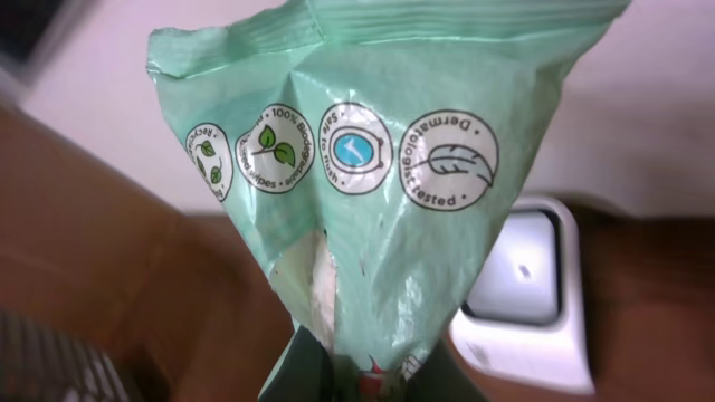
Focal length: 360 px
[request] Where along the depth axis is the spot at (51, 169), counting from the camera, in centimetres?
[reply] Close to 60.5 centimetres.
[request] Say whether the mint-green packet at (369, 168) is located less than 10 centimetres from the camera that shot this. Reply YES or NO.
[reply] YES
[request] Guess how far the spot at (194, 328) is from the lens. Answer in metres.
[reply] It's about 0.562 metres away.
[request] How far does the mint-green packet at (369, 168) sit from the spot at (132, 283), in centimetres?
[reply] Close to 78.7 centimetres.
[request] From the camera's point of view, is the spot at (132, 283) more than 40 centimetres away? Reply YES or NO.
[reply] YES
